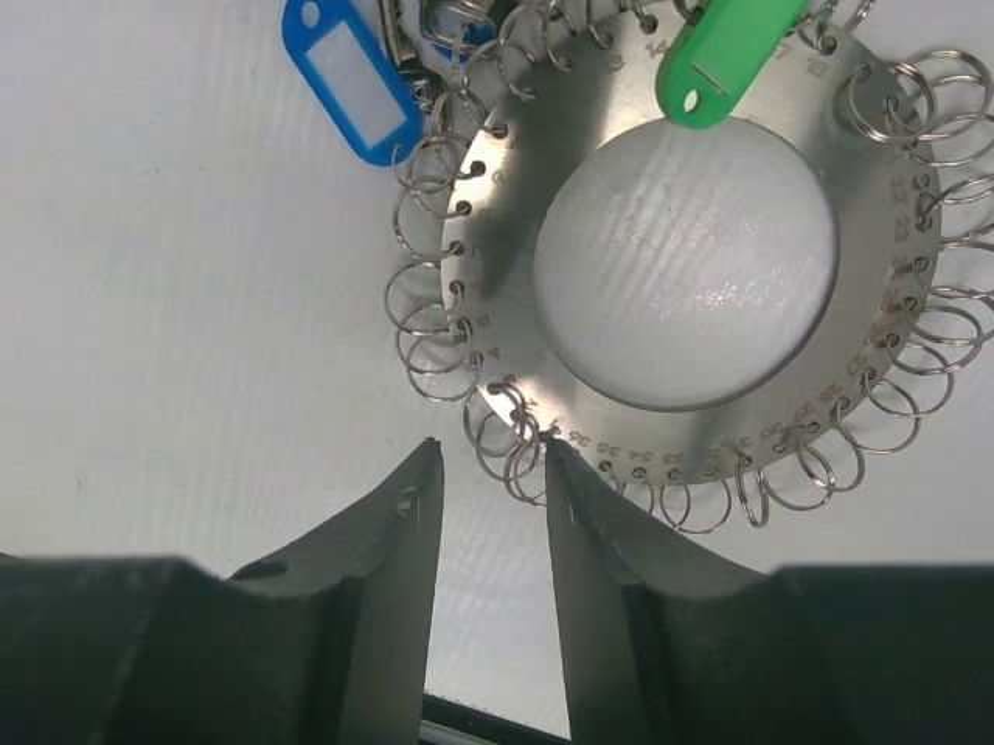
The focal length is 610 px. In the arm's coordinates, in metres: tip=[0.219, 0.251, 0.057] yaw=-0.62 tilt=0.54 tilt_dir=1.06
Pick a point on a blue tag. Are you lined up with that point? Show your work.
Blue tag: pixel (333, 47)
Going straight down, the gripper lands at: (504, 389)
Error right in the picture ~ -0.046 m
Error up in the picture ~ 0.096 m
Picture right, in the arm's axes = (cos(yaw), sin(yaw)) = (cos(-0.62), sin(-0.62)) = (0.814, -0.581)
Picture up, in the arm's axes = (-sin(yaw), cos(yaw)) = (0.581, 0.814)
Move = error right * picture right + error up * picture up = -0.046 * (0.814, -0.581) + 0.096 * (0.581, 0.814) = (0.018, 0.105) m
Goal = tip + move = (0.219, 0.251) + (0.018, 0.105) = (0.237, 0.356) m
Length of the move = sqrt(0.018**2 + 0.105**2) = 0.107 m
Lined up (within 0.02 m)? 0.107 >= 0.02, so no
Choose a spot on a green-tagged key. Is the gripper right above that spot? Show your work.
Green-tagged key: pixel (712, 62)
Going straight down, the gripper lands at: (504, 389)
Error right in the picture ~ 0.050 m
Error up in the picture ~ 0.090 m
Picture right, in the arm's axes = (cos(yaw), sin(yaw)) = (cos(-0.62), sin(-0.62)) = (0.814, -0.581)
Picture up, in the arm's axes = (-sin(yaw), cos(yaw)) = (0.581, 0.814)
Move = error right * picture right + error up * picture up = 0.050 * (0.814, -0.581) + 0.090 * (0.581, 0.814) = (0.093, 0.044) m
Goal = tip + move = (0.219, 0.251) + (0.093, 0.044) = (0.312, 0.295) m
Length of the move = sqrt(0.093**2 + 0.044**2) = 0.103 m
Lined up (within 0.02 m)? 0.103 >= 0.02, so no
